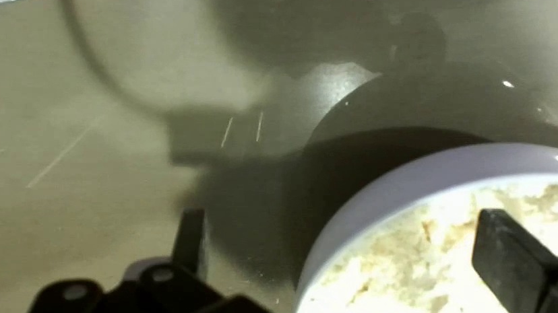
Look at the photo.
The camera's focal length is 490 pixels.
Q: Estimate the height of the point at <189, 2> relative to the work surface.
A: It's 0 centimetres up.
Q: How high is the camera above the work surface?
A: The camera is at 22 centimetres.
